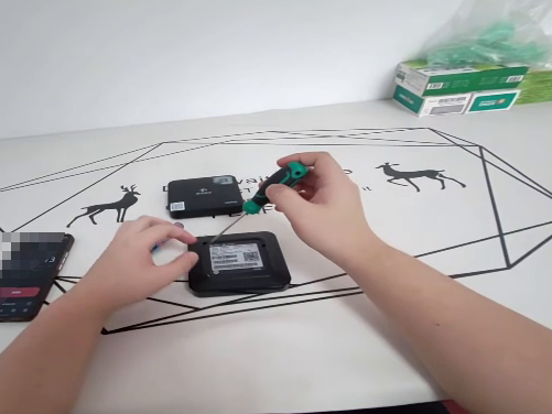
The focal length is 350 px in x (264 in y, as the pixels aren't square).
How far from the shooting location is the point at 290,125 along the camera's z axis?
77.9 centimetres

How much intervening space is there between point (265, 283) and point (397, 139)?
0.501 m

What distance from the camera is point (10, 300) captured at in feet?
1.047

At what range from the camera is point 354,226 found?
314 millimetres

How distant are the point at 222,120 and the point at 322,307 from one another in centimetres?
64.9

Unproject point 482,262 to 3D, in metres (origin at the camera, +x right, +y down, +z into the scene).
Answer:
(0.218, 0.085, 0.428)

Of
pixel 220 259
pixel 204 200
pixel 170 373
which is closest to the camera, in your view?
pixel 170 373

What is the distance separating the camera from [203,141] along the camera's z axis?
704 mm

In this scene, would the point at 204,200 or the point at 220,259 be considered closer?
the point at 220,259

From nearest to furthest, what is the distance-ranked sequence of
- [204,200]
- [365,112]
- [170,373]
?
1. [170,373]
2. [204,200]
3. [365,112]

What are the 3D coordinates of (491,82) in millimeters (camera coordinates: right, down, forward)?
(394, -305, 811)

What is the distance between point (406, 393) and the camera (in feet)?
0.943

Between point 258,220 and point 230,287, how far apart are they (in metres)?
0.144

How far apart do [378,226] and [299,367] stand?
0.263 m

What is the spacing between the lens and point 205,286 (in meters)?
0.352

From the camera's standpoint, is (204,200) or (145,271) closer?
(145,271)

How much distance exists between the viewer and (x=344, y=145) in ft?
2.300

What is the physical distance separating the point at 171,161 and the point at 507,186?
20.54 inches

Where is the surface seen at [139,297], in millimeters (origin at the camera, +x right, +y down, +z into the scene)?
(-129, 114, 300)

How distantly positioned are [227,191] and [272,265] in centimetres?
19.0

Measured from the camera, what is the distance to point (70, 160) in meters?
0.642

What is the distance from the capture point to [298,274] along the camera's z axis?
38.6cm
